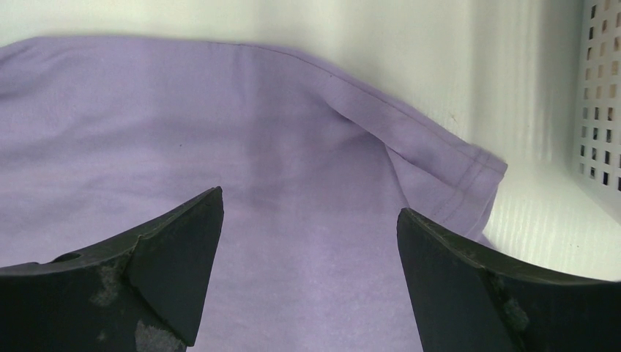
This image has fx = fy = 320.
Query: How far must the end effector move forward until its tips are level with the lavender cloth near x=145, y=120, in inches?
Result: 3.7 in
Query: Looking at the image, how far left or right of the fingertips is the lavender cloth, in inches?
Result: 4.6 in left
